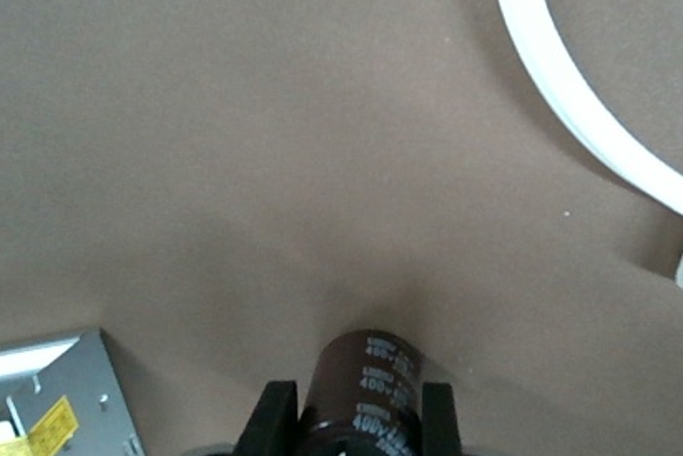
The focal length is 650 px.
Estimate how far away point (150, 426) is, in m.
0.192
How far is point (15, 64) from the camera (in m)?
0.169
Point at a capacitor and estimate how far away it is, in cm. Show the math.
Position in the image: (359, 426)
Edges: (301, 431), (419, 431)
Size in pixels = 419 − 301 = 118 px
Actual size ≈ 2.6 cm
Depth = focal length × actual size ÷ size in pixels = 650 × 2.6 ÷ 118 = 14.3 cm
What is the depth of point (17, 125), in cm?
17.3
